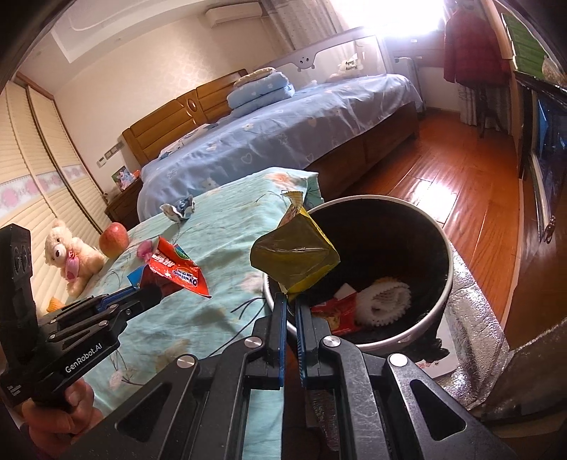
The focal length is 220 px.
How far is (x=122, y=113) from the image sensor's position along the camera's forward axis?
1.623m

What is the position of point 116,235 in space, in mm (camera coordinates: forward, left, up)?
(417, 424, 19)

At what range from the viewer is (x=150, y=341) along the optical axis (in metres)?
0.197

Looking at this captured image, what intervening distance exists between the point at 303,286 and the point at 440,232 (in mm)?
171

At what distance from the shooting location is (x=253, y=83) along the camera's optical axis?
1400 mm

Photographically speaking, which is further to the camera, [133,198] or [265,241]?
[133,198]

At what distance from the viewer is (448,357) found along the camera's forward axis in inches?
10.63

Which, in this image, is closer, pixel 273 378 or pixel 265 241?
pixel 273 378

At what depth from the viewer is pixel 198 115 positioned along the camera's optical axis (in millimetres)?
2139

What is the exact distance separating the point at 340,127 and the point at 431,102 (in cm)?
182.3

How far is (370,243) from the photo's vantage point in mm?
300

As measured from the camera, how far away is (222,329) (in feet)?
0.571

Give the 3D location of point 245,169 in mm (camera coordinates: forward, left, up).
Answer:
(658, 135, 235)

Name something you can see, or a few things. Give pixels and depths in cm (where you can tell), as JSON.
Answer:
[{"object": "white bin", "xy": [447, 279], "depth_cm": 15.0}, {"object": "teddy bear", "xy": [71, 255]}, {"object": "yellow snack wrapper", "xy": [296, 258], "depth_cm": 11.7}, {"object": "white foam net", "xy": [386, 301]}, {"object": "red wrapper", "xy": [175, 271], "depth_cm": 16.4}, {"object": "red packet", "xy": [337, 311], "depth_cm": 28.1}]

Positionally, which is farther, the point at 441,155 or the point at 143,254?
the point at 441,155

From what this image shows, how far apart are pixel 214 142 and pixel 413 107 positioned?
1.392 m

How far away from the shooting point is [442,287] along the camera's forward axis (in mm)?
153

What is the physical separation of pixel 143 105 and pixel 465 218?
10.033 ft
